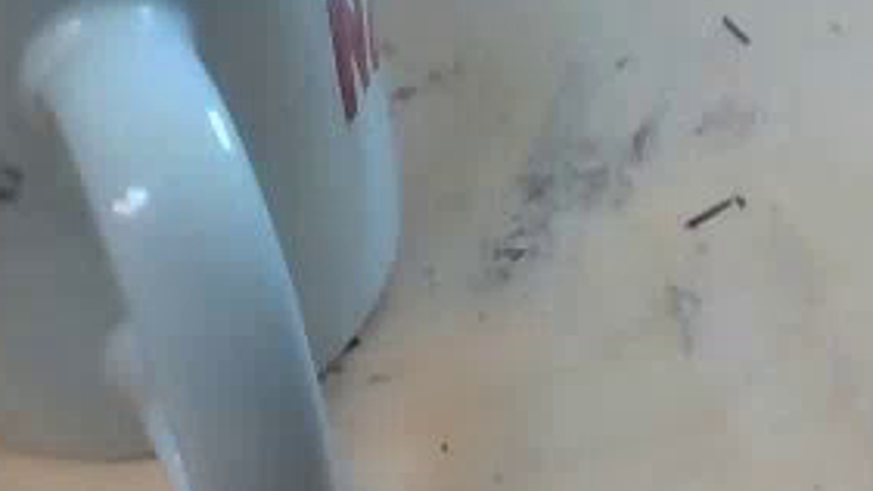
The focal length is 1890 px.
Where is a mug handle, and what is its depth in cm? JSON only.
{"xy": [212, 358], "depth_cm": 19.0}
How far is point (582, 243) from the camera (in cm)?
28.1
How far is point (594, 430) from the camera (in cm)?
26.0
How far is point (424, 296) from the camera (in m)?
0.278
